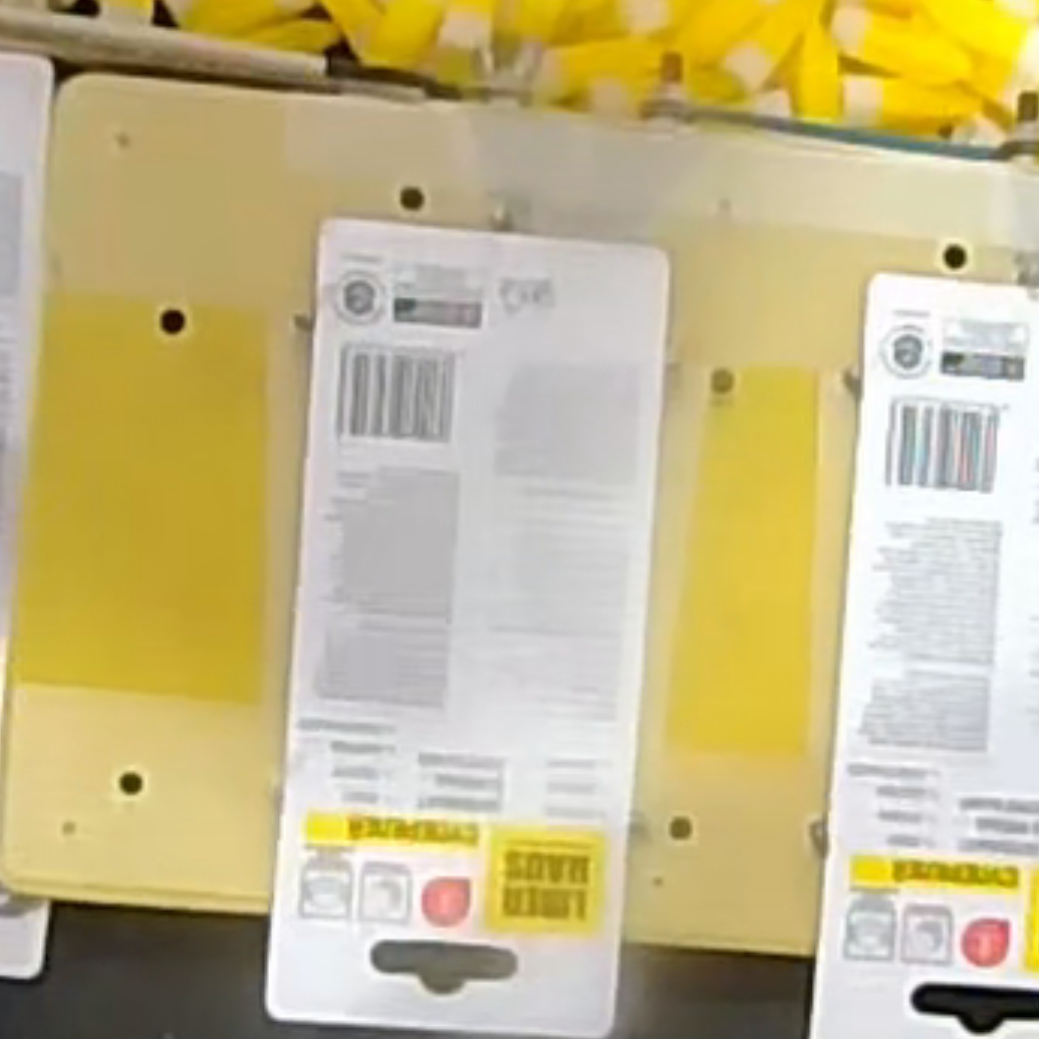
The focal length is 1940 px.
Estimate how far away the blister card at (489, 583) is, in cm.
38.2
